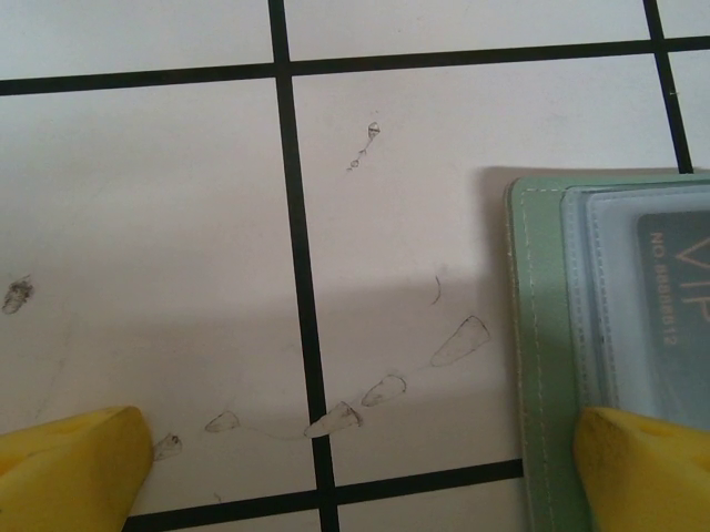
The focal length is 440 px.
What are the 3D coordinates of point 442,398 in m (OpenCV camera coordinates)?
(0.020, 0.030, 0.100)

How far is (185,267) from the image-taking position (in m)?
0.10

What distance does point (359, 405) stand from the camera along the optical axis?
98 millimetres

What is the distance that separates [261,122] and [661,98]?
0.340 feet

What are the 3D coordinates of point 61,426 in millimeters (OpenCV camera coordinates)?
(-54, 29, 80)

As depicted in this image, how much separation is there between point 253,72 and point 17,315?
3.03 inches

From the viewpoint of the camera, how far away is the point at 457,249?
10.4 centimetres

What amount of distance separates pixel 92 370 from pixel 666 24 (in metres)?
0.17

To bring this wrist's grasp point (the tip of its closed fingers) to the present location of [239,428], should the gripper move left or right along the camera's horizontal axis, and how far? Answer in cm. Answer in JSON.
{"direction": "left", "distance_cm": 2.6}

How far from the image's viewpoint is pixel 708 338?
9.6cm

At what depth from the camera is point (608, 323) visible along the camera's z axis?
9.7cm

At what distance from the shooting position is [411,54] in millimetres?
110

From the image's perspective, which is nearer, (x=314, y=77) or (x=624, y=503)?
(x=624, y=503)

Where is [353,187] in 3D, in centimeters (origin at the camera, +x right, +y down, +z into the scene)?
(0.0, -1.9, 10.4)

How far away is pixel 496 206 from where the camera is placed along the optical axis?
4.19 inches

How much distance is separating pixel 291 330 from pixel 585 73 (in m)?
0.10

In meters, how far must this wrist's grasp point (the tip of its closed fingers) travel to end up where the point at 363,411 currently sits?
0.005

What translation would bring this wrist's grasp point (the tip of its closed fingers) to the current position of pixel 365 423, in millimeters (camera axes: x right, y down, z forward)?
(1, 0, 4)

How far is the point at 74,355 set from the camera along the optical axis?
0.10 meters

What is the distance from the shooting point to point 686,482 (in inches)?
2.52

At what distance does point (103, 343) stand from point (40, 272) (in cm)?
2.1

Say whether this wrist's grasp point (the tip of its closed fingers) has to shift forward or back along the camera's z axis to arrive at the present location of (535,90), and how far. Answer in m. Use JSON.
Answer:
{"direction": "forward", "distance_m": 0.018}

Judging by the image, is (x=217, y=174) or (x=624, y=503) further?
(x=217, y=174)

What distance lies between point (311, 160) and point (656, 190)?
8.1 centimetres
